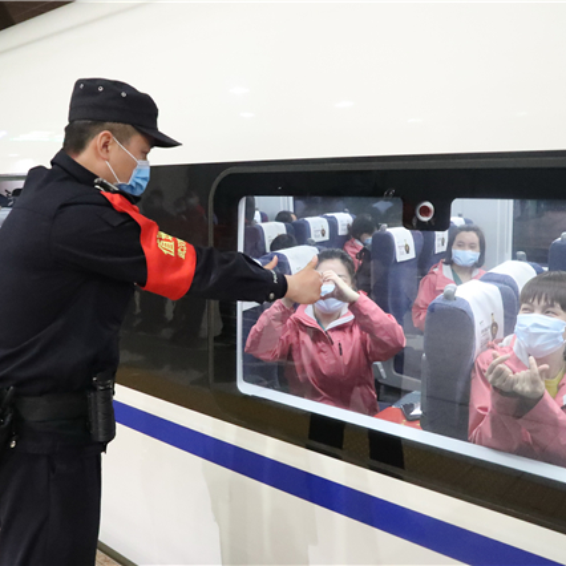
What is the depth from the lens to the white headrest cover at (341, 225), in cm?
177.8
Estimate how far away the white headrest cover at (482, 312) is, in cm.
165.0
